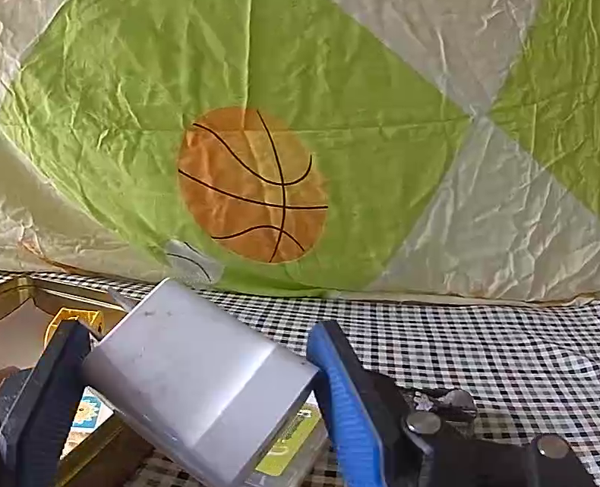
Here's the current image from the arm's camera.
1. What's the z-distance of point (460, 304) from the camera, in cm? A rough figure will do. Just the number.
52
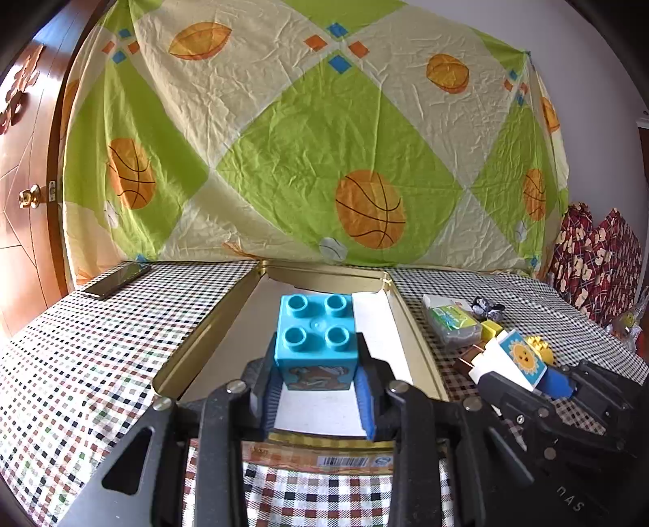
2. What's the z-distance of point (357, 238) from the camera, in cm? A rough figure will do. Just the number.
49
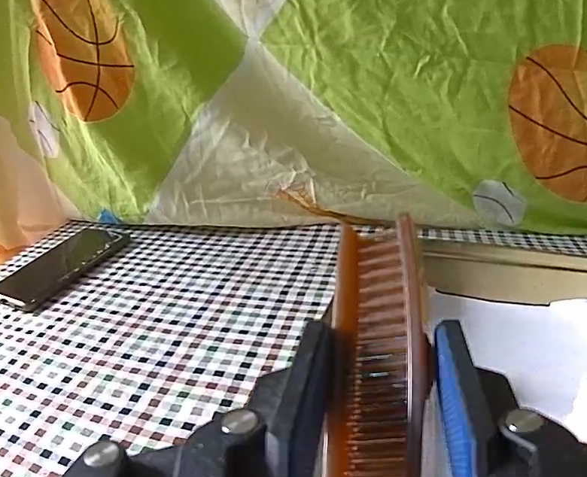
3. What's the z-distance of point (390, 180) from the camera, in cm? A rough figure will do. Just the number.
46
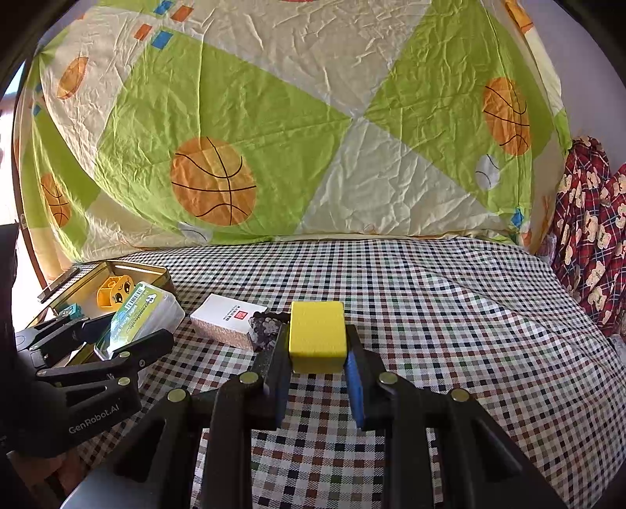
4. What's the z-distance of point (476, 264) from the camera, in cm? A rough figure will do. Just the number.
31
